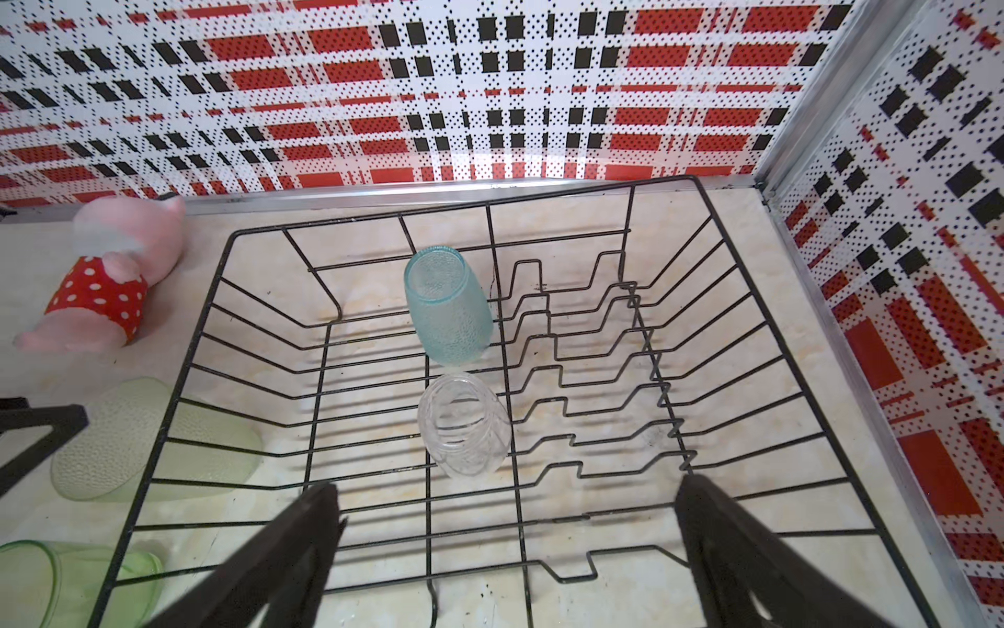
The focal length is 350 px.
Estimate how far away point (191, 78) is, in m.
0.423
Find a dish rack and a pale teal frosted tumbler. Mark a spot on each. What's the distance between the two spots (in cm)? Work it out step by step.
Dish rack: at (639, 369), depth ≈ 36.5 cm
Pale teal frosted tumbler: at (451, 315), depth ≈ 28.7 cm
Difference in the image plane ≈ 19.0 cm
Depth difference = 36.5 − 28.7 = 7.8 cm
Straight-line distance = √(difference in the image plane² + depth difference²) = √(19.0² + 7.8²) = 20.5 cm
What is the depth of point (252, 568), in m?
0.064
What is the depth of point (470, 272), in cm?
28.9
